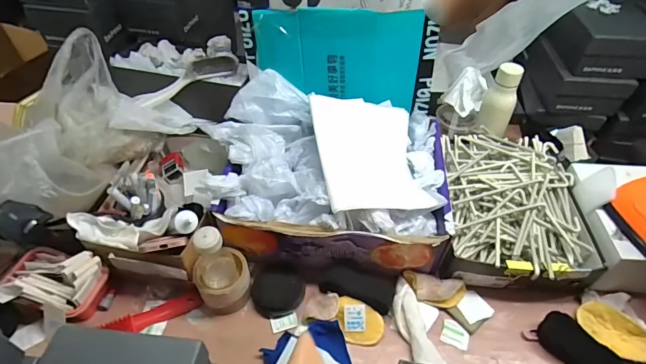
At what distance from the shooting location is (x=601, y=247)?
669mm

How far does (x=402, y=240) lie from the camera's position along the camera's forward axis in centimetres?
63.1

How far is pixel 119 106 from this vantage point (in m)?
0.72

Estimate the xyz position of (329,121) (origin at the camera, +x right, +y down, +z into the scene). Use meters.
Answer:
(0.011, -0.109, 0.705)

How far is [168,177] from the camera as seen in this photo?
0.81 metres

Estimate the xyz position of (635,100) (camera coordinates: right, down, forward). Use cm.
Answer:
(69.5, -18.1, 87.7)

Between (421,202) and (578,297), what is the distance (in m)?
0.34

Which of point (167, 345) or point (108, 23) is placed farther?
point (108, 23)

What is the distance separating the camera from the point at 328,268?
0.70 metres

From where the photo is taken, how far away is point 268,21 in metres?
0.72

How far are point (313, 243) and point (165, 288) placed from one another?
0.27 metres

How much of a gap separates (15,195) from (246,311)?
1.364 feet

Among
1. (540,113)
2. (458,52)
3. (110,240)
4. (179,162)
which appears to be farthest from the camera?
(458,52)

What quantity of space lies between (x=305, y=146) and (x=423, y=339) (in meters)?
0.39

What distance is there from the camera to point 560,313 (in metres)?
0.66

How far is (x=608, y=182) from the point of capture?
0.71 metres

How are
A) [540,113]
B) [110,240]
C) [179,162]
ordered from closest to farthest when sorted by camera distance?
[110,240], [179,162], [540,113]

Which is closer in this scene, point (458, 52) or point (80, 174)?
point (80, 174)

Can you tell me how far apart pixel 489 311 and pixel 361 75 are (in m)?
0.48

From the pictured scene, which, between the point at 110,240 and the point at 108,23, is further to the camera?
the point at 108,23

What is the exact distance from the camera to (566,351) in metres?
0.64

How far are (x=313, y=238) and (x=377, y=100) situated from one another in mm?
309

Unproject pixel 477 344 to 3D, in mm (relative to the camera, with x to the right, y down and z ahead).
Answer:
(259, 271, 658)
